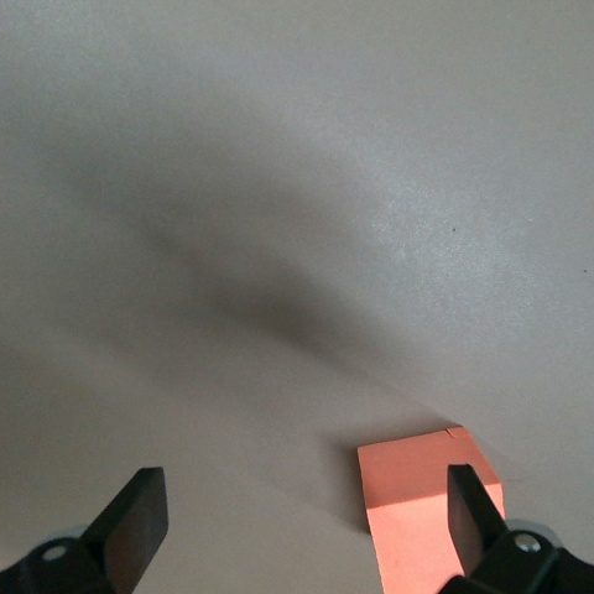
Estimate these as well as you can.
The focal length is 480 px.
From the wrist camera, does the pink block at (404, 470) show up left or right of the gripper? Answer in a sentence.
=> To center on the pink block at (404, 470), the arm must translate right.
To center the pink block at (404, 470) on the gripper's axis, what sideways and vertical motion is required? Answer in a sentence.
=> To line the gripper up with the pink block at (404, 470) in its own frame, it should move 4.4 centimeters to the right and 3.4 centimeters down.
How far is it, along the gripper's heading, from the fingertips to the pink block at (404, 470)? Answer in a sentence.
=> Ignoring sideways offset, the pink block at (404, 470) is ahead of the fingertips along the approach axis by 7.0 centimeters.
